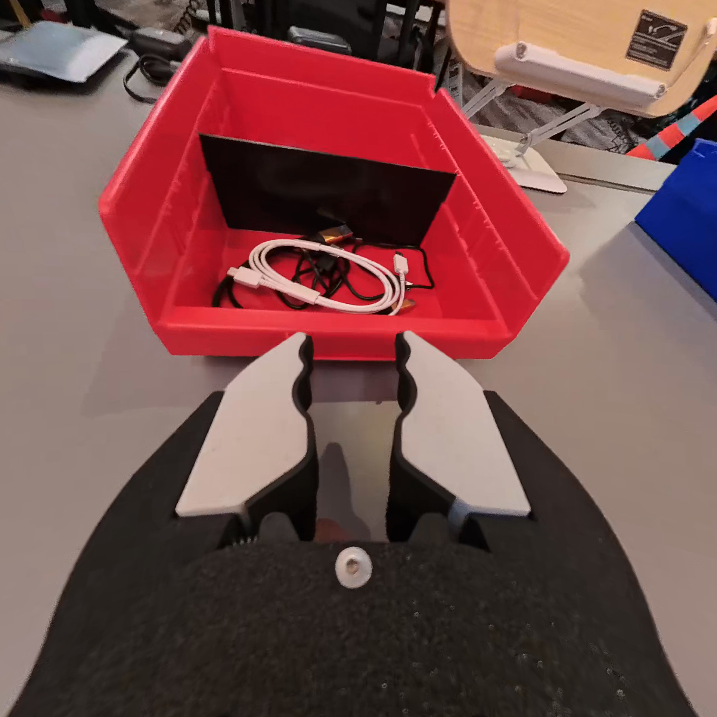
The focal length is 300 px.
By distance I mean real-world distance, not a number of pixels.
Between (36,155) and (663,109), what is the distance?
27.57 inches

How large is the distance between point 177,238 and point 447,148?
23.5 cm

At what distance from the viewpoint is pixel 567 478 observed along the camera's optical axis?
0.067m

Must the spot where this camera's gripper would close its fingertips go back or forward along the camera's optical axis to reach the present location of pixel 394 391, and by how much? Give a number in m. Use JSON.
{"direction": "forward", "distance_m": 0.068}

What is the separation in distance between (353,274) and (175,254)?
0.457 ft

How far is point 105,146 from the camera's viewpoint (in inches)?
12.16

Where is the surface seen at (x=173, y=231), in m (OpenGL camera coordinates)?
(-0.100, 0.069, -0.163)

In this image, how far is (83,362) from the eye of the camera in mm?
182

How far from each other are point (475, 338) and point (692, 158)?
1.539 ft

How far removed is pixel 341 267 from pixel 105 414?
7.62 inches

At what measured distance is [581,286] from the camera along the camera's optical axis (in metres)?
0.330

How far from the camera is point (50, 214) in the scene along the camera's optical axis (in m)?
0.243

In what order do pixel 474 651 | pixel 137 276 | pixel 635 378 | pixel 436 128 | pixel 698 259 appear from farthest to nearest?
pixel 698 259, pixel 436 128, pixel 635 378, pixel 137 276, pixel 474 651

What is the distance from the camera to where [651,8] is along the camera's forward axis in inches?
12.87

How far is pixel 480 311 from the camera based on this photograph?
210 millimetres

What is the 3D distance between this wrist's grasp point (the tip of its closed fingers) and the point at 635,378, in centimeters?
27.5

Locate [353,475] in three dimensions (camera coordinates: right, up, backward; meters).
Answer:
(-0.003, -0.068, -0.175)

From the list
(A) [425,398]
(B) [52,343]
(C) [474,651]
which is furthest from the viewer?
(B) [52,343]

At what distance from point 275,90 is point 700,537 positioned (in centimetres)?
49.0

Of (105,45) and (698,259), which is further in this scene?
(105,45)

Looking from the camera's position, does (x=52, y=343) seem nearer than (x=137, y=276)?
No

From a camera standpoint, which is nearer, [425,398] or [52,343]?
[425,398]

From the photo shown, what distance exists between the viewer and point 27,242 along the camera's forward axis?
0.733 feet

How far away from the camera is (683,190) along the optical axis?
391mm

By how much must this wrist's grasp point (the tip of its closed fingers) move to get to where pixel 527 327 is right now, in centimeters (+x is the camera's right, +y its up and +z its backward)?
(15.7, 1.8, -13.3)

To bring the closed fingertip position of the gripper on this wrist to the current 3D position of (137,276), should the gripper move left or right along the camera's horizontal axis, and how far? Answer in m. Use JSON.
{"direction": "left", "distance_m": 0.093}

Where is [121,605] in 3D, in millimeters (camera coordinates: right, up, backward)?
(-38, -39, -48)
